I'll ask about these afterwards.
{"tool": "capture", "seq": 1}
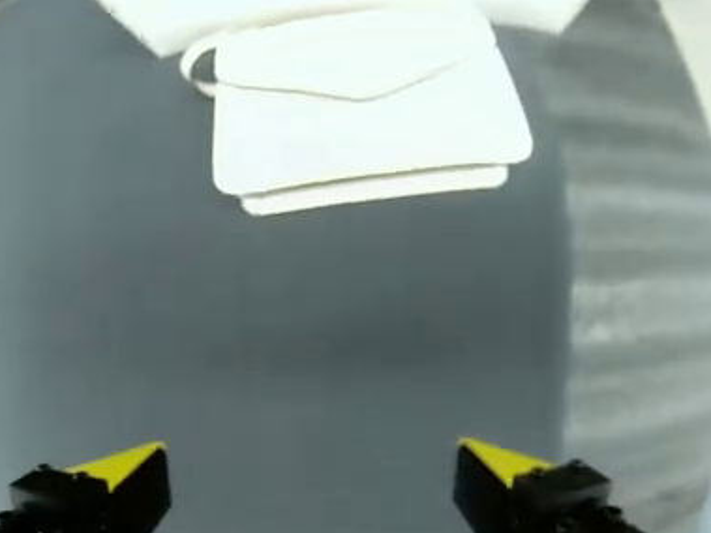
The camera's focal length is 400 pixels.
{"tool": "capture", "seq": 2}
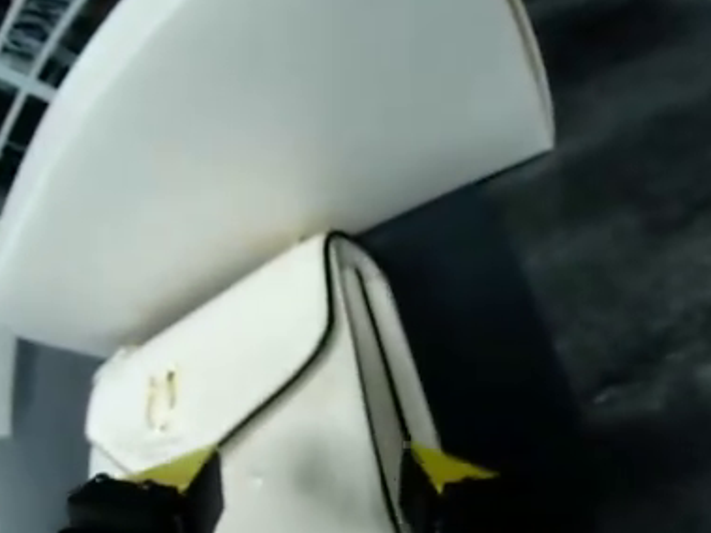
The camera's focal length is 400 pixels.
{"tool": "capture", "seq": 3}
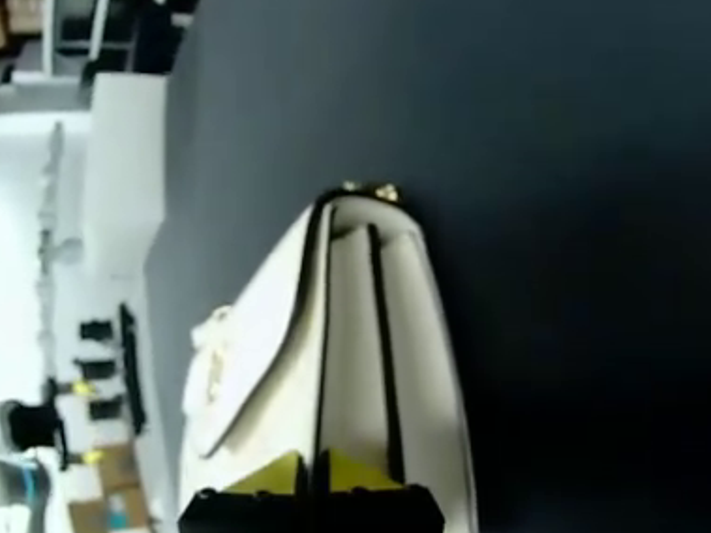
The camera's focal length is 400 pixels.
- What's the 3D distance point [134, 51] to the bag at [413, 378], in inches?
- It's about 82 inches.
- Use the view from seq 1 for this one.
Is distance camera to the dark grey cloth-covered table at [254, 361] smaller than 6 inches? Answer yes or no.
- no
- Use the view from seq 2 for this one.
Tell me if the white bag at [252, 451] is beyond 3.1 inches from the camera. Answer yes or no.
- yes
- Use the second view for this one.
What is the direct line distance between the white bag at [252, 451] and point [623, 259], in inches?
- My estimate is 6 inches.
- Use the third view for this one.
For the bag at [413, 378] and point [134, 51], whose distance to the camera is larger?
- The more distant is point [134, 51].
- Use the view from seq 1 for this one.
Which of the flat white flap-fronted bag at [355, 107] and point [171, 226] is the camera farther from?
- My answer is point [171, 226].
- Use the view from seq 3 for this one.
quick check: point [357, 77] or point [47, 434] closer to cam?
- Point [357, 77] is closer.
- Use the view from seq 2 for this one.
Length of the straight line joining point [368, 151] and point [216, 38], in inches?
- Straight line: 3 inches.
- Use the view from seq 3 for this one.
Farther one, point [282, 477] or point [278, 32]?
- I think point [278, 32].
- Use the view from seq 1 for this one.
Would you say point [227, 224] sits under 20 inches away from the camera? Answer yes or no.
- yes
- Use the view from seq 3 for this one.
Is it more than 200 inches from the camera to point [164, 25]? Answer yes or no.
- no
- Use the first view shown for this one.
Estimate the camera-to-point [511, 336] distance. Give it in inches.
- The depth is 11 inches.
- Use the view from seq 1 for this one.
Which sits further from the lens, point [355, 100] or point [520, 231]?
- Point [520, 231] is farther.
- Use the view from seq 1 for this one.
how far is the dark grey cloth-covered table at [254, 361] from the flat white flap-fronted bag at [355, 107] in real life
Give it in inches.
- Roughly 8 inches.
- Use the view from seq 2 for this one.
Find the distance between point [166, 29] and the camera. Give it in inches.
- About 4 inches.
